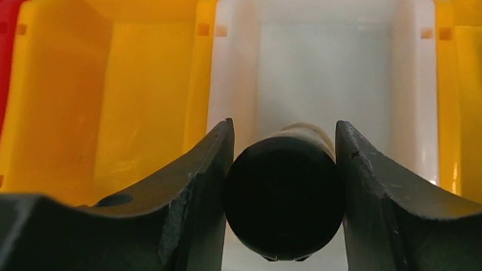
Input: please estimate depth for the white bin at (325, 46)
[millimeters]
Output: It's 275 millimeters away.
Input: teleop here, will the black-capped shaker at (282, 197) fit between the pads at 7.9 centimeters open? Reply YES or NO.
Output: YES
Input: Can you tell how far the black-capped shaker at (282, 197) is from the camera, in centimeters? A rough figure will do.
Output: Close to 12 centimeters.
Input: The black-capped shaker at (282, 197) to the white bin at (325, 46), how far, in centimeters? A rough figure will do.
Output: 17 centimeters or so.
